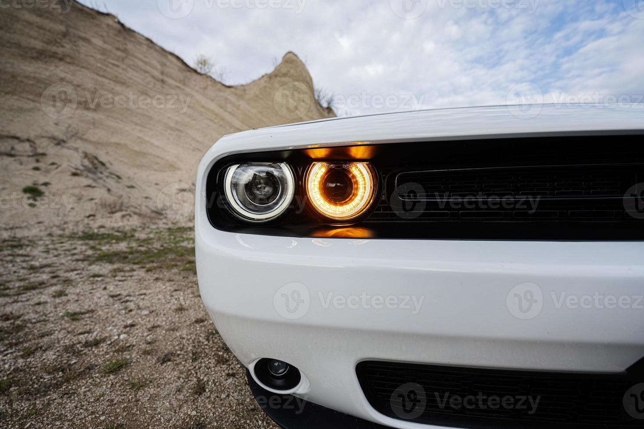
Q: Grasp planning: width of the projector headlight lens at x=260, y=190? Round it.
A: About 17cm.
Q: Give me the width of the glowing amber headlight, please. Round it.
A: I'd put it at 16cm.
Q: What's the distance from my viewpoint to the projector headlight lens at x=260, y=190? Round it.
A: Around 80cm.
